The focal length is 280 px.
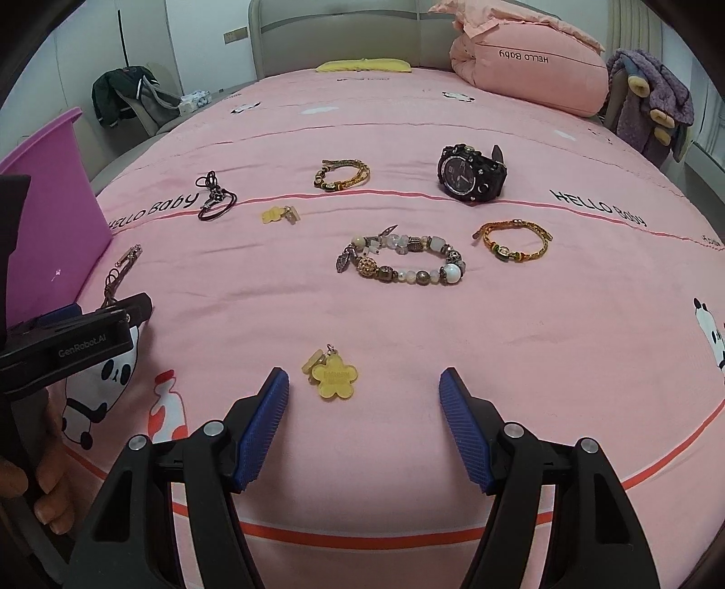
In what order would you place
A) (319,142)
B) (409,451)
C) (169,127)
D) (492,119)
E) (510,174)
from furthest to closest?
1. (169,127)
2. (492,119)
3. (319,142)
4. (510,174)
5. (409,451)

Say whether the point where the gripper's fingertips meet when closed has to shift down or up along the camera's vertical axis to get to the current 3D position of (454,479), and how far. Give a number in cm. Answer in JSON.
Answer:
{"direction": "down", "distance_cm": 3.4}

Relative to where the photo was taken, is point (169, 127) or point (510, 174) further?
point (169, 127)

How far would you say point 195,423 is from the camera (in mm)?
112

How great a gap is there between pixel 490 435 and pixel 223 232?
229 mm

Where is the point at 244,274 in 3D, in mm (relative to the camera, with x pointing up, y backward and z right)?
(23, -173, -80)

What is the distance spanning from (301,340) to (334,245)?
0.249 feet

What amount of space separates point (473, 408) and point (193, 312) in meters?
0.165

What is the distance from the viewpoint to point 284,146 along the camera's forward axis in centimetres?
32.3

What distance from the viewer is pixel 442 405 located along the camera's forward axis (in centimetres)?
11.5

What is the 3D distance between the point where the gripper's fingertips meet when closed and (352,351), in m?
0.018

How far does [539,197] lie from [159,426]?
0.363m

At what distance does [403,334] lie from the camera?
141 millimetres

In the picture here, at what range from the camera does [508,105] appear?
57.5cm

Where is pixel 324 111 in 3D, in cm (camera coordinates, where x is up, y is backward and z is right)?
(39.3, -44.7, -8.0)

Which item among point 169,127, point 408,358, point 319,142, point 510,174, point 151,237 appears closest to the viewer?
point 408,358

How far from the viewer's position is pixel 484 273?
0.544 ft

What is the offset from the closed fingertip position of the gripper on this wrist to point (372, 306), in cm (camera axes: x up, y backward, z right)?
(3.8, -2.4, 0.3)

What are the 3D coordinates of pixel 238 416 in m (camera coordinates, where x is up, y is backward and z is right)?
(-0.036, -0.082, -0.043)

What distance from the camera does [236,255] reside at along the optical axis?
0.186 m

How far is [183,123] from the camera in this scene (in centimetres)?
61.1

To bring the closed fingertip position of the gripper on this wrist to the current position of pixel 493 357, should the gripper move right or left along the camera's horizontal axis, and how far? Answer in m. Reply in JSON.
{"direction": "right", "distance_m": 0.065}

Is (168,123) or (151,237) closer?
(151,237)

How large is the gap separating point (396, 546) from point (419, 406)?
0.210 feet

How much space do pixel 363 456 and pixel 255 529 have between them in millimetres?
60

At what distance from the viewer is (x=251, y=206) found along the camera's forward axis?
0.745 ft
